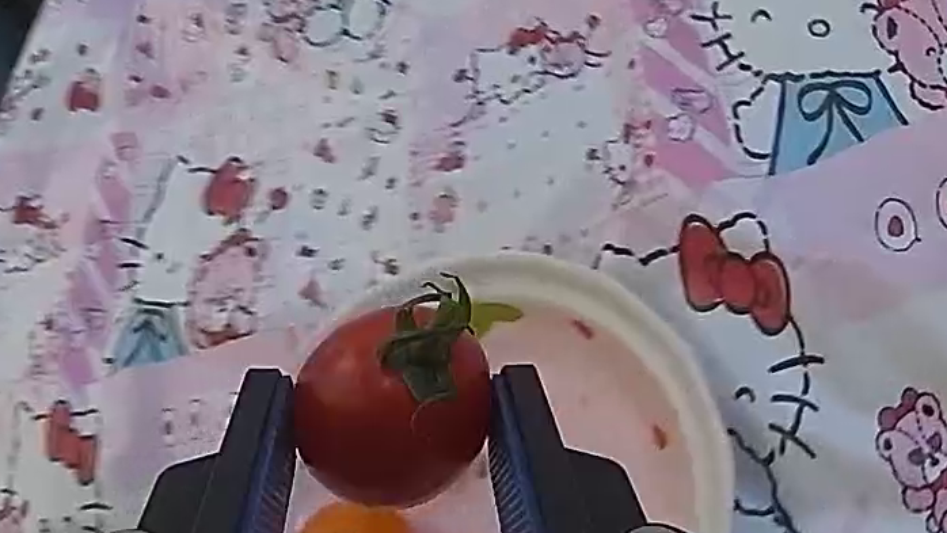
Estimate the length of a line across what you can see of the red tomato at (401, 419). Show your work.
Physical span ≈ 2.9 cm
Endpoints: (358, 317), (434, 494)
Span in the image = √((434 − 358)² + (494 − 317)²) = 193 px
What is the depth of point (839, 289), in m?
0.229
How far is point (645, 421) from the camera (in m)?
0.258
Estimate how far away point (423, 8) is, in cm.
43.1
